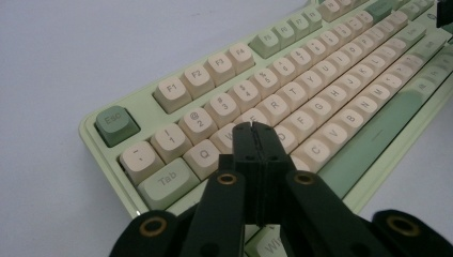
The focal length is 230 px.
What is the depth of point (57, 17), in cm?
23.7
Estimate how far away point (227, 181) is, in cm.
7.3
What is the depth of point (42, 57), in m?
0.206
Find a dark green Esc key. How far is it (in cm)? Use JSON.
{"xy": [116, 124], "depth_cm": 13.1}
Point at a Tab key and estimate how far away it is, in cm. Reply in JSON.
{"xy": [166, 180], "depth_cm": 12.2}
